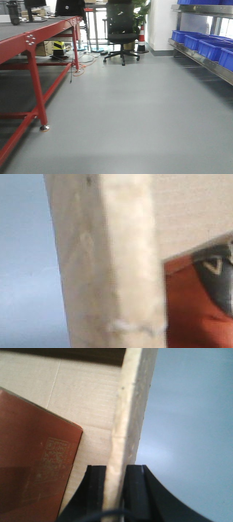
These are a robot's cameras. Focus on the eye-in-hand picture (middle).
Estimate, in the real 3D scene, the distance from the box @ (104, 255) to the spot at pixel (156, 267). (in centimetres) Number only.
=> 1.1
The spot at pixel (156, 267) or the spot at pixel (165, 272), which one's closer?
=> spot at pixel (156, 267)
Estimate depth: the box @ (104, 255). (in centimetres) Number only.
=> 8.9
